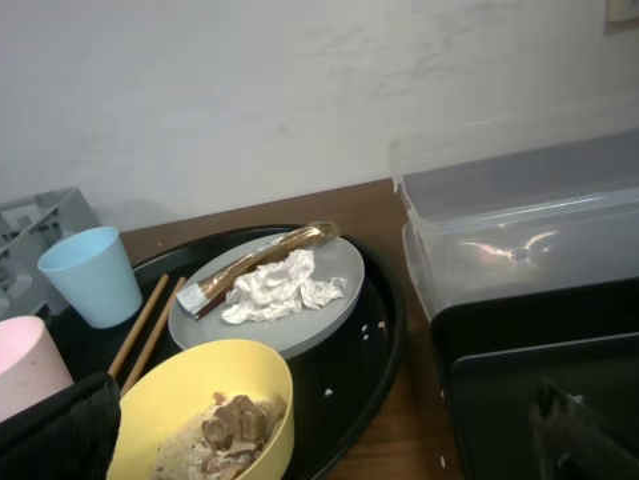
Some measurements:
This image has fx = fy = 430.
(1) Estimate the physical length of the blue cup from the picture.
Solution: about 10.4 cm
